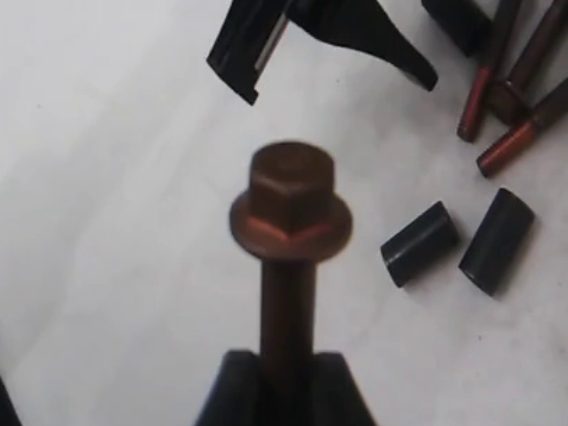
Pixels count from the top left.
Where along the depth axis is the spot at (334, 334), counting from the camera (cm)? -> From where the picture was taken, the spot at (334, 334) is about 31.9 centimetres away.
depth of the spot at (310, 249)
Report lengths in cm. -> From the viewpoint of this photo, the spot at (310, 249) is 9.5 centimetres away.
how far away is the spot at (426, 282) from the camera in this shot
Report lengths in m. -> The estimated depth of the spot at (426, 282) from the camera is 0.300 metres.
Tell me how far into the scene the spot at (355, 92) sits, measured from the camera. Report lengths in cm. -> The spot at (355, 92) appears at a camera distance of 33.3 centimetres.
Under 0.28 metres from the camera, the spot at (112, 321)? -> No
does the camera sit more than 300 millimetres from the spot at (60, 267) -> Yes
